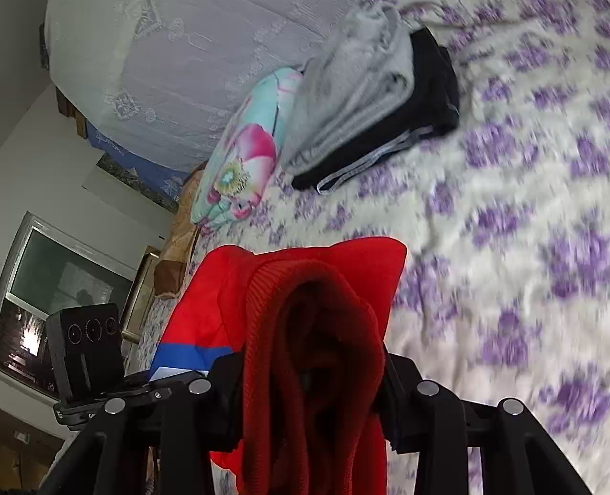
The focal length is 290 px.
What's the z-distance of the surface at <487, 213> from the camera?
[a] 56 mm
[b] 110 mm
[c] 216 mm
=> c
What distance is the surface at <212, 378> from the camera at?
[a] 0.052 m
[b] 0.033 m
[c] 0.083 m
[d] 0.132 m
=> c
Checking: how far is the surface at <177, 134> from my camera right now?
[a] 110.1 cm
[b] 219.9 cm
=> a
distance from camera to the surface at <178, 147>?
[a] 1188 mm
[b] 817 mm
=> a
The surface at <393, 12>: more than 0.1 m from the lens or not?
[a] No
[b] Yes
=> b
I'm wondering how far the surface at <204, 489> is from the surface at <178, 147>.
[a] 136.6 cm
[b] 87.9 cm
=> a
